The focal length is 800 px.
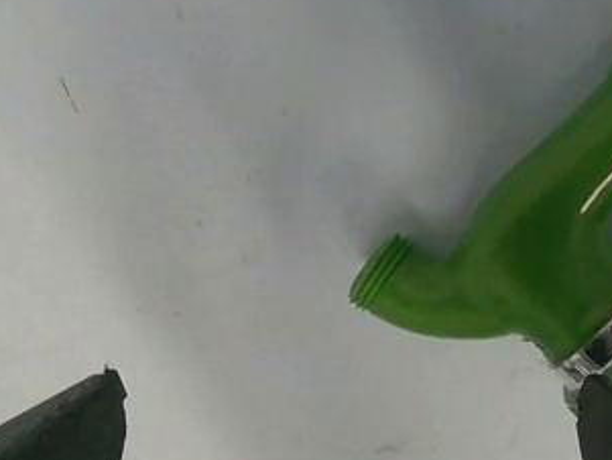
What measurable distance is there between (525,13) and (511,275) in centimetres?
5.6

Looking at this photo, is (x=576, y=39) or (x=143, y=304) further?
(x=143, y=304)

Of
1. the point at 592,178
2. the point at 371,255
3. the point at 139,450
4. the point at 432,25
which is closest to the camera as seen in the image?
the point at 592,178

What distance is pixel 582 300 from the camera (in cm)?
16.3

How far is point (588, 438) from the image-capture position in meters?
0.139

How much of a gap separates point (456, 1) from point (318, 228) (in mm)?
65

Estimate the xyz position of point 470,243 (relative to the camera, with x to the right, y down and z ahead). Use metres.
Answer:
(0.036, 0.003, 0.174)

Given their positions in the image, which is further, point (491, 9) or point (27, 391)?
point (27, 391)

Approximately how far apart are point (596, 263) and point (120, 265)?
5.23 inches

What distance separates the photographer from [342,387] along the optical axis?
8.77 inches

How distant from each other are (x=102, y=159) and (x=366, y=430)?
0.105 metres

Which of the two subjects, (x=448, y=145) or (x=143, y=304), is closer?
(x=448, y=145)

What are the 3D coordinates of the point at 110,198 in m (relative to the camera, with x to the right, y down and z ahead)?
(-0.053, -0.008, 0.224)

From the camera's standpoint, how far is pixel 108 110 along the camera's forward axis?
0.213 metres

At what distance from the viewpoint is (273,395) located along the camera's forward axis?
23.2 cm

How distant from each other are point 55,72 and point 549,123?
12.6 centimetres

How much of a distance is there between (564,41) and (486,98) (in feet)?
0.067

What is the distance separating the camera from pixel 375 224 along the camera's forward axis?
200 millimetres

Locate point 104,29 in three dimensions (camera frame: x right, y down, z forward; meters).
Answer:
(-0.049, -0.049, 0.205)

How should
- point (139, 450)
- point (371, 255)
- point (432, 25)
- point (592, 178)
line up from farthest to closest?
point (139, 450) > point (371, 255) > point (432, 25) > point (592, 178)

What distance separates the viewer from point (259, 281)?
0.716 ft

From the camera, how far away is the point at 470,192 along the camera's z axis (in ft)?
0.620

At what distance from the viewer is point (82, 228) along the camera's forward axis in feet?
0.758
